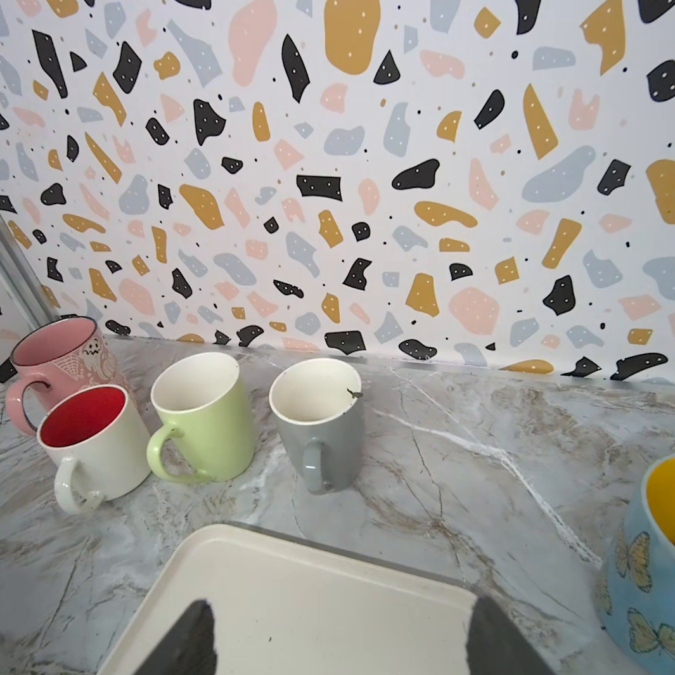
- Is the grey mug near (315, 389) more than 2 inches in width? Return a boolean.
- true
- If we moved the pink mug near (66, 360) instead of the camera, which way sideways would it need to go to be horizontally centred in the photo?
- right
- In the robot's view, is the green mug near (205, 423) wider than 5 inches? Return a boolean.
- false
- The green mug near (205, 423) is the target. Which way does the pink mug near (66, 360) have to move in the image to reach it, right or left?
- right
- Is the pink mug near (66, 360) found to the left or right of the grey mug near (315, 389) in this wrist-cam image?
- left
